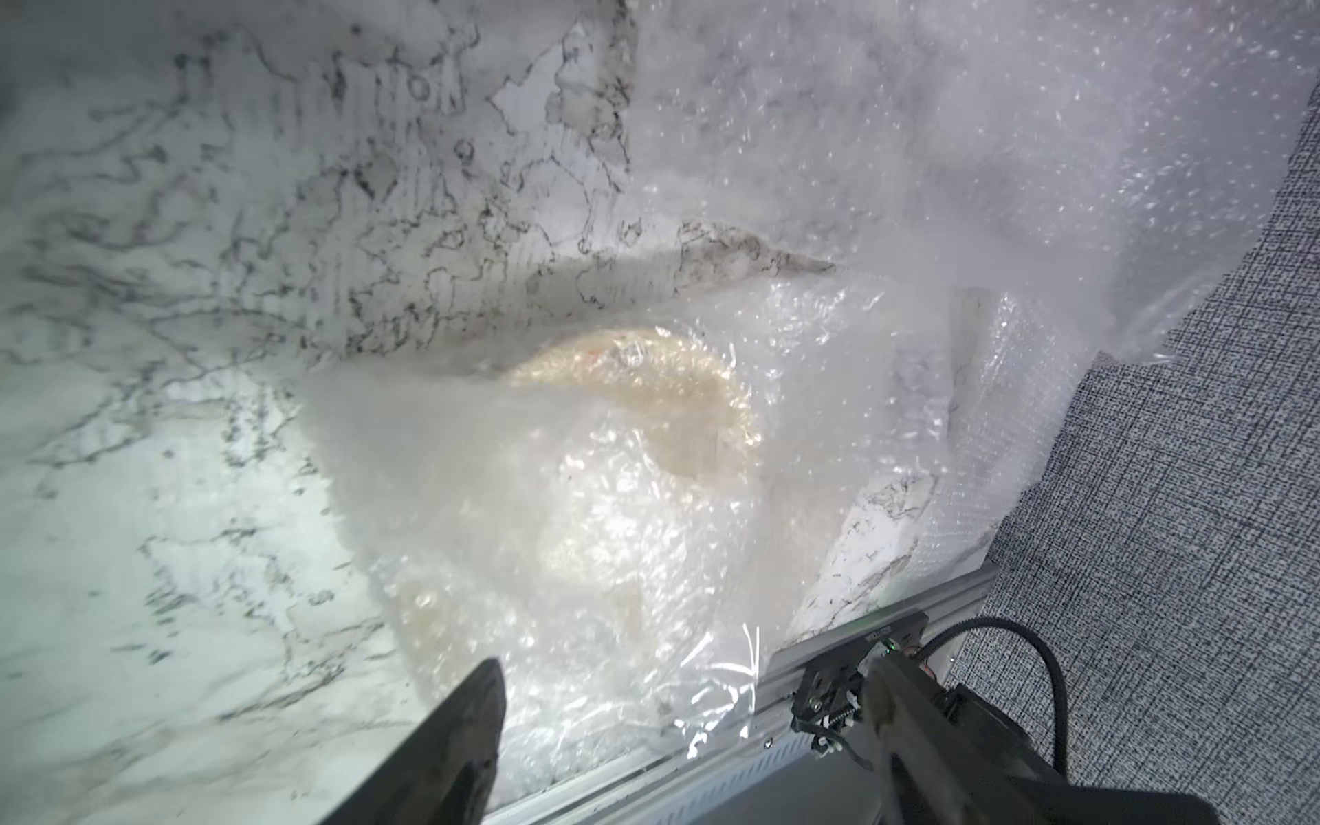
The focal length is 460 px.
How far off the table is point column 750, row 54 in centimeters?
About 0.0 centimeters.

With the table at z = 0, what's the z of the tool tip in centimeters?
About 10.3 centimeters.

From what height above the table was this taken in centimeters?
About 15.6 centimeters.

